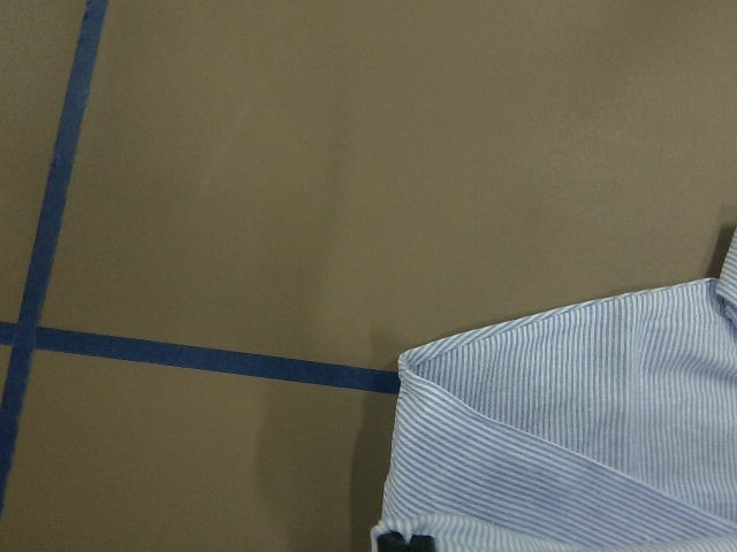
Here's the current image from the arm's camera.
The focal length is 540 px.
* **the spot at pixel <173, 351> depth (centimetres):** 24
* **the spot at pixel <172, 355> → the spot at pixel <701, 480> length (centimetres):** 25
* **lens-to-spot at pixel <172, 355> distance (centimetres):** 24
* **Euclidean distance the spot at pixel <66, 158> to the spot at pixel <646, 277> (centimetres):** 28
